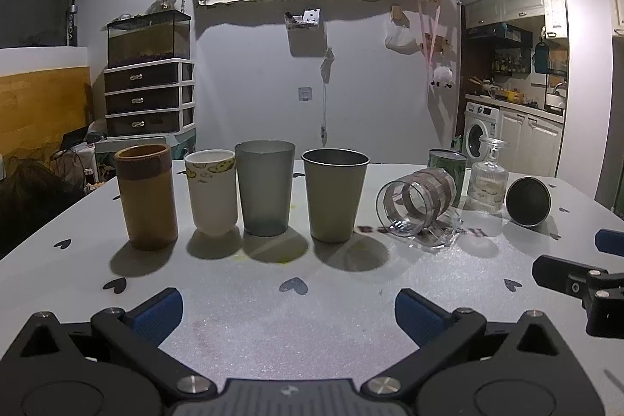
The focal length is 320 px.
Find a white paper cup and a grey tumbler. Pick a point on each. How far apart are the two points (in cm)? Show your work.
White paper cup: at (211, 170), depth ≈ 35.3 cm
Grey tumbler: at (264, 163), depth ≈ 35.9 cm
Difference across the image ≈ 6.0 cm
Depth difference = 35.9 - 35.3 = 0.6 cm
Distance = sqrt(difference across the image^2 + depth difference^2) = sqrt(6.0^2 + 0.6^2) = 6.0 cm
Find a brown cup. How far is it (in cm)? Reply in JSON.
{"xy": [144, 168], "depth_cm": 32.4}
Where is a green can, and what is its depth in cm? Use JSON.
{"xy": [451, 160], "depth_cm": 47.4}
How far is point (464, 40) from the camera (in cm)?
261.9
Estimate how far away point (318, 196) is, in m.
0.366
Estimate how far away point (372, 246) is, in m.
0.380
